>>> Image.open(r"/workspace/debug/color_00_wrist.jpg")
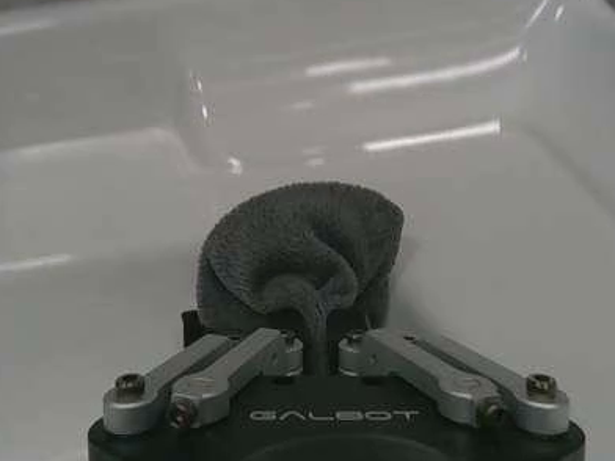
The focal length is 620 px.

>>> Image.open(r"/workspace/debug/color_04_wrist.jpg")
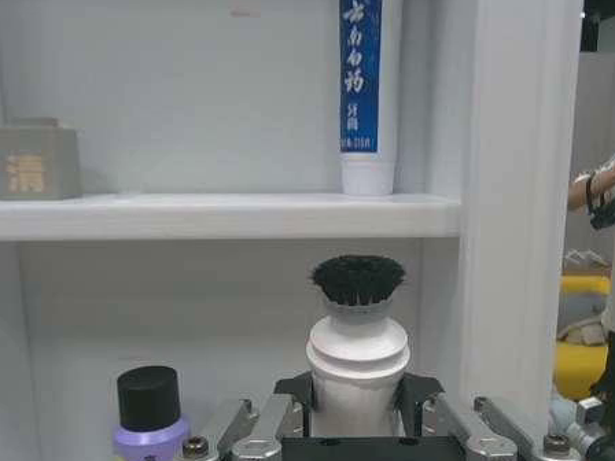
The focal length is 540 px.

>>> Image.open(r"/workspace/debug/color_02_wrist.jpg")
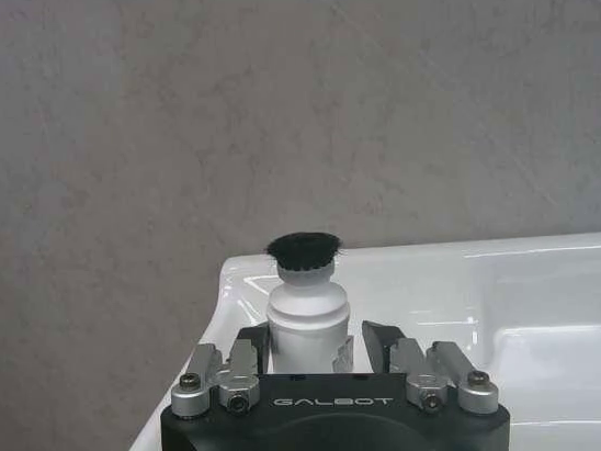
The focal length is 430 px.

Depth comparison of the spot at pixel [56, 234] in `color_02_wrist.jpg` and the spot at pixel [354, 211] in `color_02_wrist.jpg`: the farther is the spot at pixel [56, 234] in `color_02_wrist.jpg`.
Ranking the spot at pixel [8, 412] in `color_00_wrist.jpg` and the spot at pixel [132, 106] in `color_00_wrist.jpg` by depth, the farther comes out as the spot at pixel [132, 106] in `color_00_wrist.jpg`.
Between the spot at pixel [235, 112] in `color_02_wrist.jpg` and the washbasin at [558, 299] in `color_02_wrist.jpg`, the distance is 29 cm.
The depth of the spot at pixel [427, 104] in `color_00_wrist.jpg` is 31 cm.
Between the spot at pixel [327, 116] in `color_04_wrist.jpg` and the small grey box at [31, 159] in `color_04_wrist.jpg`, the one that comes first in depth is the small grey box at [31, 159] in `color_04_wrist.jpg`.
